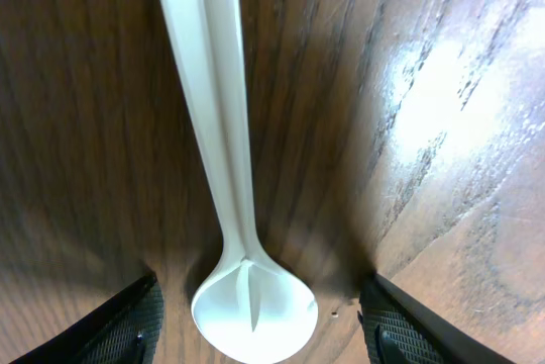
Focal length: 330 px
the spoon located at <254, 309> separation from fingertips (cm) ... 0.5
